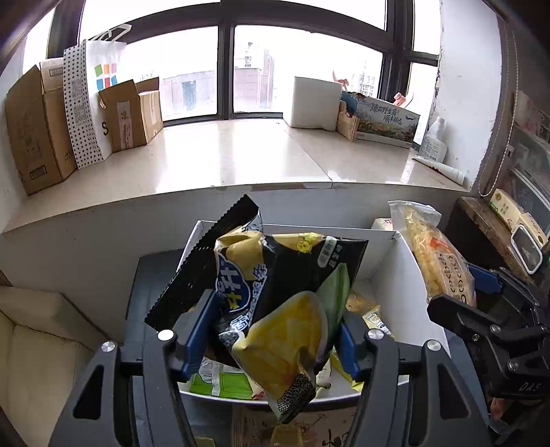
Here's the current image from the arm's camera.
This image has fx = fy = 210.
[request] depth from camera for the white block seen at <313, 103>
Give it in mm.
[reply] The white block seen at <313, 103> sits about 565 millimetres away.
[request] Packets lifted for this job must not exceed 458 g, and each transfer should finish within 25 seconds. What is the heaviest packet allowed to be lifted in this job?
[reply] The heaviest packet allowed is 458 g.
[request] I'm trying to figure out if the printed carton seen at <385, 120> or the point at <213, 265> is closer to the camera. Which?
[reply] The closer one is the point at <213, 265>.
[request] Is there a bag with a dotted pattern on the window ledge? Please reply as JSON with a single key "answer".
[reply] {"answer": "yes"}
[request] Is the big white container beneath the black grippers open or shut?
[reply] It is open at the top.
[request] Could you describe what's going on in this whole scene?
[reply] Black robotic grippers are holding shiny, colourful packaging over a white container with more packets inside. Another black arm on the right is by a clear packet with orange-yellow contents. Behind them, a wide ledge under large windows holds cardboard boxes, a patterned bag and other odds and ends.
